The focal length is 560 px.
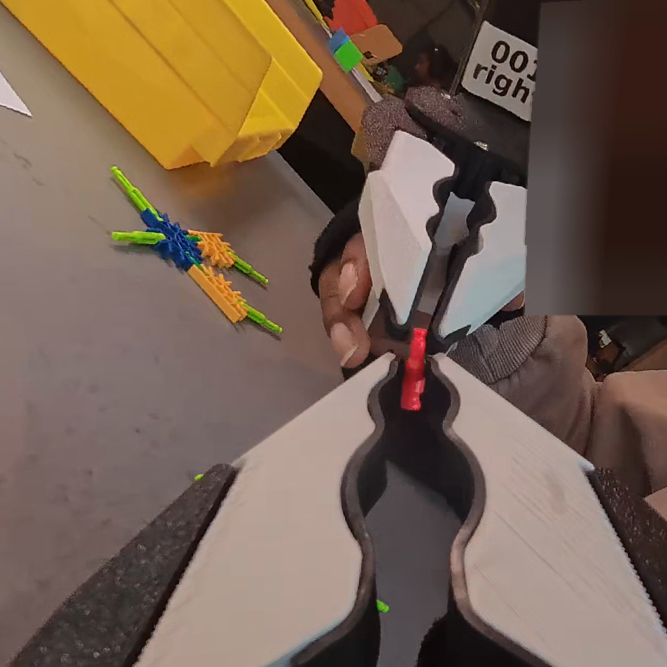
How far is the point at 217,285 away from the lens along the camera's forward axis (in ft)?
1.117

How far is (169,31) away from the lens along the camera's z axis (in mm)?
377

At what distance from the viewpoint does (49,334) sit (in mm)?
227

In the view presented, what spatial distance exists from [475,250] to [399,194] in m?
0.029

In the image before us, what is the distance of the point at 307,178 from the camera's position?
77.4cm

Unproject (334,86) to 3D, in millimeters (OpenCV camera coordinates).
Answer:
(10, -257, 665)

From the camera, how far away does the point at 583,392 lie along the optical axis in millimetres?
383

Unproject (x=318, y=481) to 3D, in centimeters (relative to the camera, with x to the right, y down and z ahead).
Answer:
(-0.2, 2.5, 9.2)

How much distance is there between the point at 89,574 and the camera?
0.167m

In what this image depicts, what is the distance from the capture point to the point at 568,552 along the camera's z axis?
0.072 metres

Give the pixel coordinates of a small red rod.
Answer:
(412,385)

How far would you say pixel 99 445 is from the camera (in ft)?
0.672
